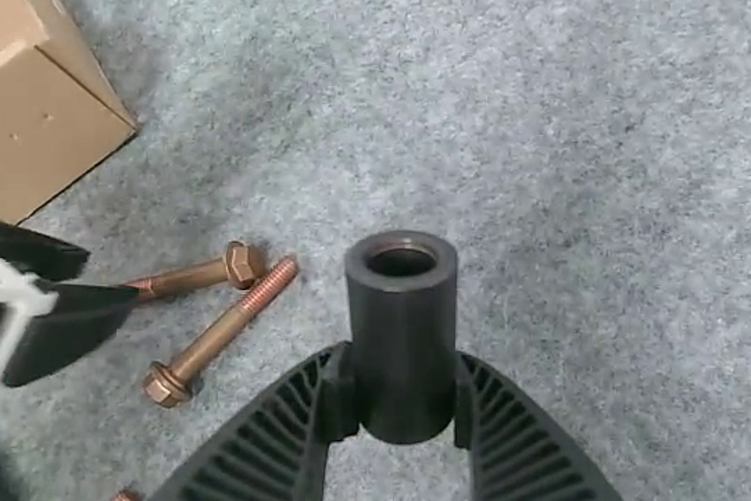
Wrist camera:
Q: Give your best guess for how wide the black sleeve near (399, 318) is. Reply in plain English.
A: 19 mm wide.
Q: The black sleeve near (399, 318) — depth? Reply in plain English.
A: 109 mm.
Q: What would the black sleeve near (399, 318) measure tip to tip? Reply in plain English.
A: That's around 42 mm.
